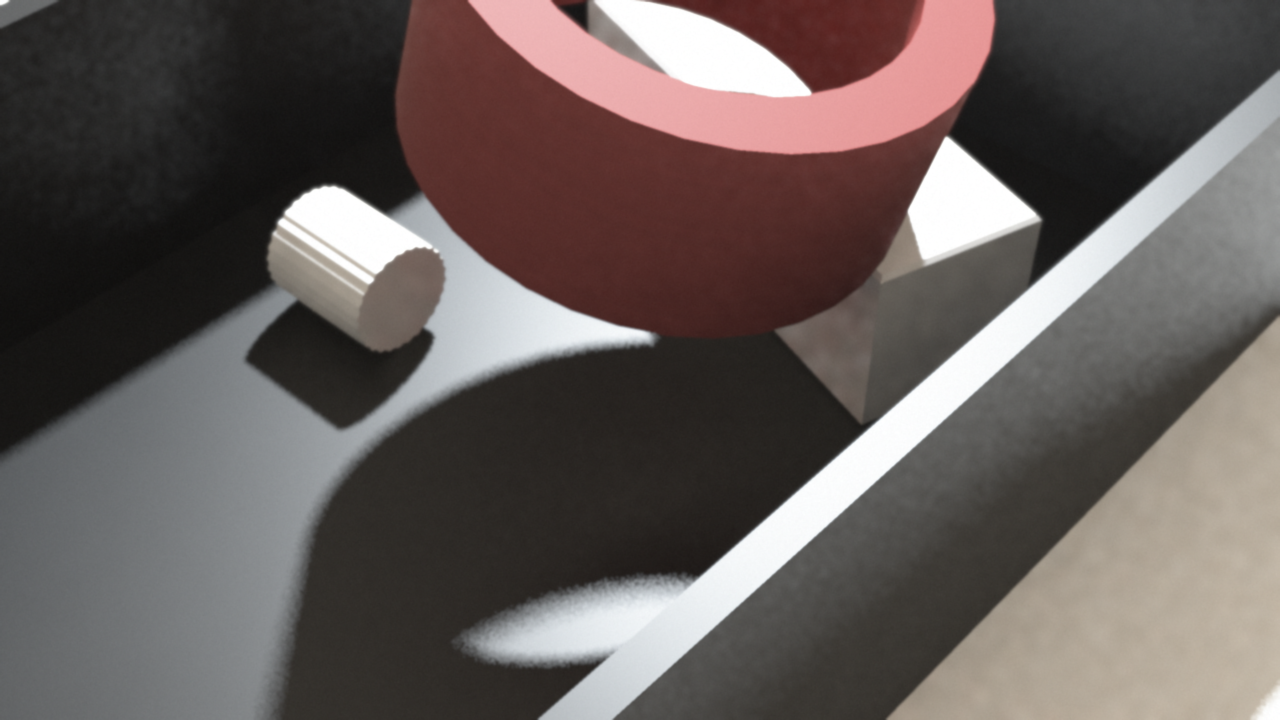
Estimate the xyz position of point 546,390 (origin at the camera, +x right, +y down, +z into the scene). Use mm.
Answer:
(-19, 6, 383)

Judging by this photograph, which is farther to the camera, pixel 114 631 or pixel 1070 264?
pixel 114 631

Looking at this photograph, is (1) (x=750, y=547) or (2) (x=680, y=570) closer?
(1) (x=750, y=547)

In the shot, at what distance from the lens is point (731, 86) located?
394 mm

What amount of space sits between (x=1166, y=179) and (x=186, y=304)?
0.208 m

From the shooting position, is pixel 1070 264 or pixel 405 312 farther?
pixel 405 312

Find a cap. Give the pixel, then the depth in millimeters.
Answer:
(356, 268), 377 millimeters

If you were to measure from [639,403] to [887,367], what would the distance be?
5.2cm

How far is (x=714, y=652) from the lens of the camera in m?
0.253

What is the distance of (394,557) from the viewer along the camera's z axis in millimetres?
350

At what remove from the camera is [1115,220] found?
1.025 feet

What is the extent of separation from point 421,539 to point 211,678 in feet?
0.157

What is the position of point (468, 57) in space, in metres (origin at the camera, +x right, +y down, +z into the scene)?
(-0.028, -0.050, 0.306)

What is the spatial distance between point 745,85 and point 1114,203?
98mm

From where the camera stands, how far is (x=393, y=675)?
330mm

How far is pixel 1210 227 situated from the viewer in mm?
335

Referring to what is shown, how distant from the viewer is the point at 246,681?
32.9 centimetres

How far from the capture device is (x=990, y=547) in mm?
326
